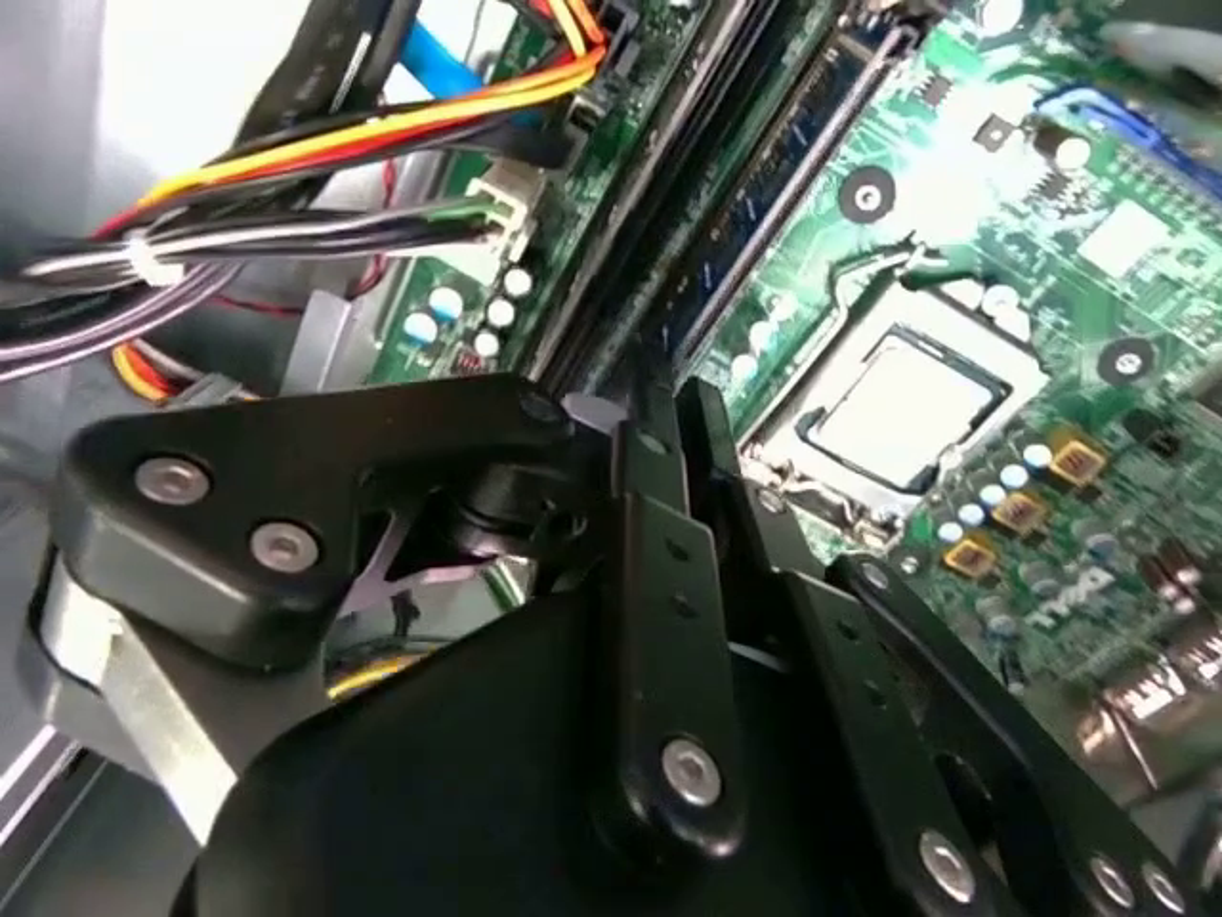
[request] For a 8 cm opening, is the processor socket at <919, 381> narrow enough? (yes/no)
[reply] Yes
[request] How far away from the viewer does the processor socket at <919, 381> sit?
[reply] Approx. 0.177 m
